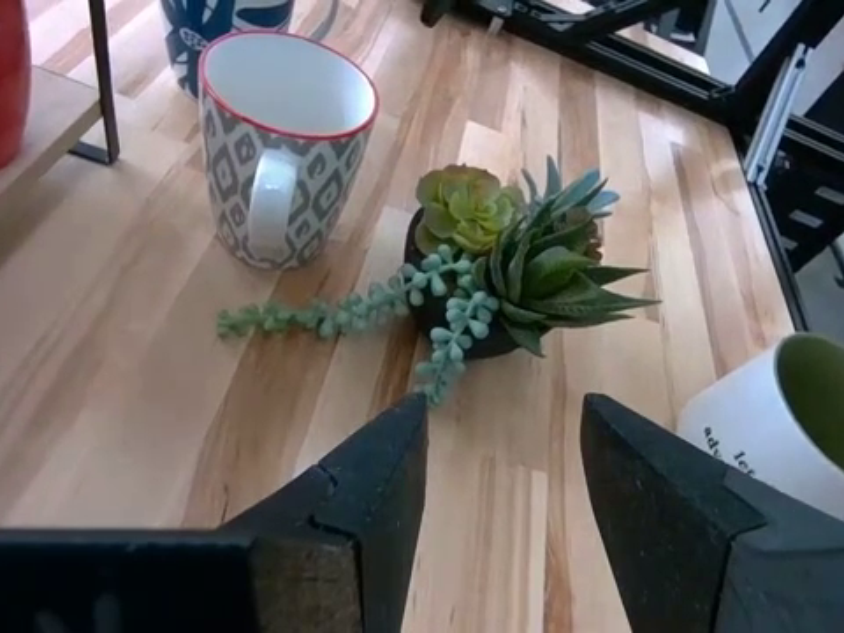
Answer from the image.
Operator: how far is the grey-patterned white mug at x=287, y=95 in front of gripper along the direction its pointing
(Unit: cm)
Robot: 23.5 centimeters.
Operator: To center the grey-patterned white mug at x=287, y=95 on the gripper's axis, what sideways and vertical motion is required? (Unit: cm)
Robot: 10.5 centimeters to the left, 6.6 centimeters up.
